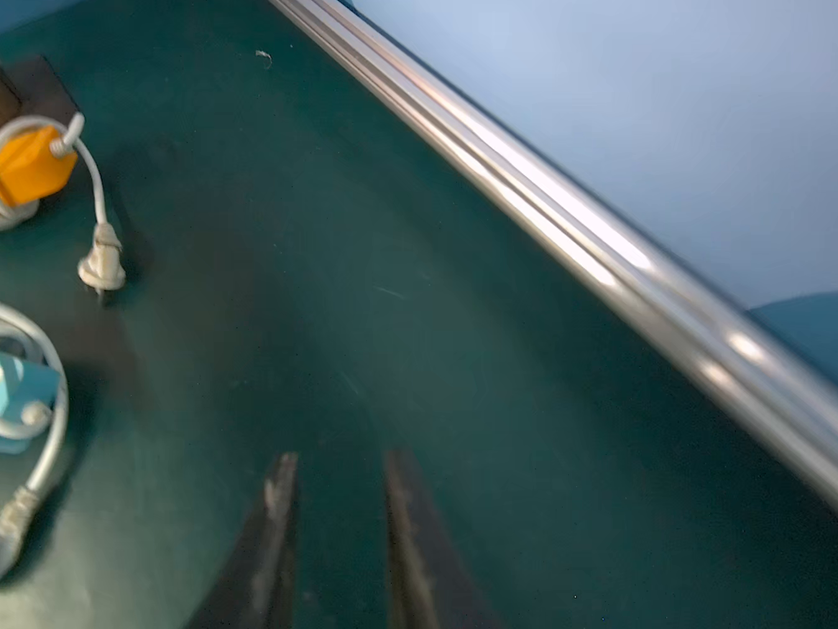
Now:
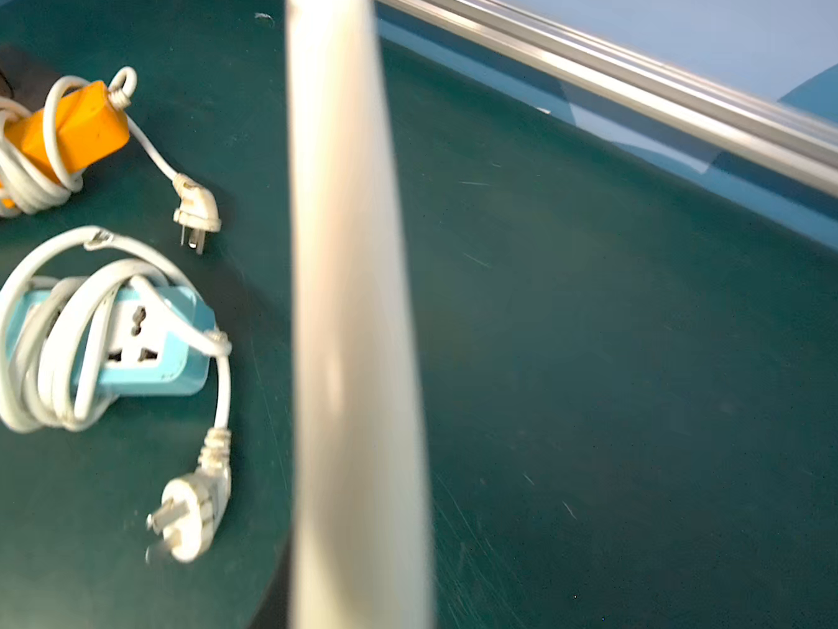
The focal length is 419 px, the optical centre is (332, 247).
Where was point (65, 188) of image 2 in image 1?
[6, 218]
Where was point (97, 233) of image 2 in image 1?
out of view
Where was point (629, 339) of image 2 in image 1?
[473, 527]
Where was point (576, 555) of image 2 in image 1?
out of view
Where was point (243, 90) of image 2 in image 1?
[212, 136]
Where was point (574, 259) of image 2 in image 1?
[457, 411]
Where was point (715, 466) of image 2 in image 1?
out of view
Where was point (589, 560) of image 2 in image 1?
out of view
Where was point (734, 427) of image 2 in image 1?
out of view
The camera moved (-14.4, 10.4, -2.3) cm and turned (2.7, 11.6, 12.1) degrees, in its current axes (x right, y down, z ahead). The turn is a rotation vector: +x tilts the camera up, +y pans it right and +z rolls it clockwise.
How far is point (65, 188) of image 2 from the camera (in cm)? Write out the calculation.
Match in image 1: (6, 218)
Lens distortion: small
Without the rotation = (6, 218) rotated by (-2.7, -11.6, -12.1) degrees = (-155, 328)
Shift in x = -155 - 65 = -220 px
Pixels from centre = -155 - 332 = -487 px
Depth = (focal length · move right - pixels from centre · move ahead) / shift = (419 · (-14.4) - (-487) · (-2.3)) / (-220) = (-6033.6 - 1120.1) / (-220) = -7153.7 / (-220) = 32.5 cm
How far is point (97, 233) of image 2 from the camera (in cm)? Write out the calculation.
Match in image 1: out of view, so can't triangulate
Depth ≈ 23.2 cm
